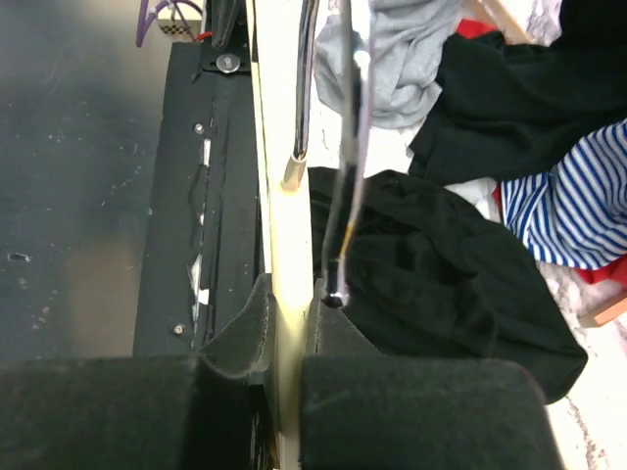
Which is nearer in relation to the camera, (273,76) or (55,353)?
(273,76)

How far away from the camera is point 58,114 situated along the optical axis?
0.47m

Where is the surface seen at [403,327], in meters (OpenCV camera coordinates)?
(0.084, 0.088, 0.373)

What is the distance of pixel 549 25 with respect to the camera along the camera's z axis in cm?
54.8

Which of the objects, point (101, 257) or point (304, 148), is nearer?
point (304, 148)

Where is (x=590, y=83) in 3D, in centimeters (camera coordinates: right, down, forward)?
(26.8, -15.0, 37.1)

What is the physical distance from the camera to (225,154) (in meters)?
0.47

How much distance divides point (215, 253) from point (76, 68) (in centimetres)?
31.8

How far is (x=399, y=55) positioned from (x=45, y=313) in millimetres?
497

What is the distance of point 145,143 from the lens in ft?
1.53

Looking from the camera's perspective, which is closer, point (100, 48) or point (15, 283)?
point (15, 283)

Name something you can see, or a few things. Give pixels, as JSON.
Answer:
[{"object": "dark metal hook", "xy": [348, 147]}, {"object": "hanger", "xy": [276, 176]}]

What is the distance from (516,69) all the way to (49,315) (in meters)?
0.56

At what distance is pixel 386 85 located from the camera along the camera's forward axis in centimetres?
46.0

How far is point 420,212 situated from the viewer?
405 millimetres

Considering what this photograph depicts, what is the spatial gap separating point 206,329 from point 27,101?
1.219ft

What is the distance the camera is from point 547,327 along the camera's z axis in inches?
15.53

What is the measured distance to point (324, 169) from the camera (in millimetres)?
436
